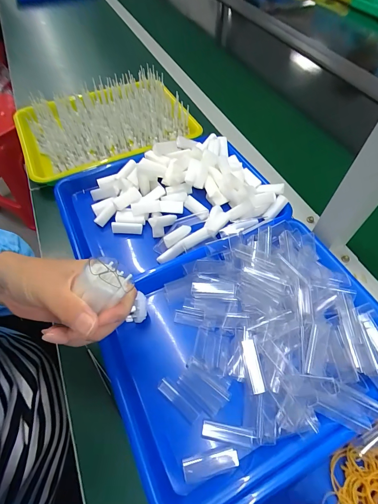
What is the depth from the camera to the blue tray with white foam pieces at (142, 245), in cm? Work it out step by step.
Edge pixels: (76, 255), (282, 185)
True size across the view ≈ 35.5 cm
Size in pixels = √((282 - 76)² + (255 - 185)²) = 218 px
Focal length ≈ 270 px
Distance from the camera = focal length · true size / size in pixels = 270 · 35.5 / 218 = 44.0 cm
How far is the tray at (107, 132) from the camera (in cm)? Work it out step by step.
Edge pixels: (23, 157), (186, 107)
True size across the view ≈ 34.4 cm
Size in pixels = √((186 - 23)² + (157 - 107)²) = 170 px
Distance from the camera = focal length · true size / size in pixels = 270 · 34.4 / 170 = 54.6 cm
